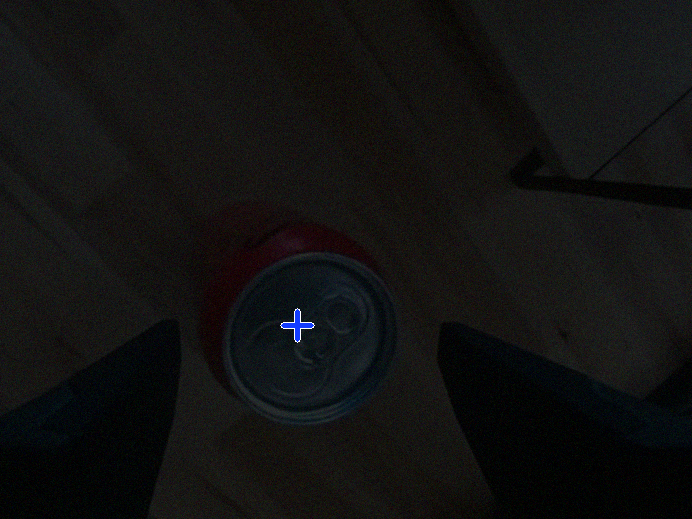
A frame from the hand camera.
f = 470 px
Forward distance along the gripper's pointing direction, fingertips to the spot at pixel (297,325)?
Roughly 1.0 inches.
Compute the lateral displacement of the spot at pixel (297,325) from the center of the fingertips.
0.2 inches left.
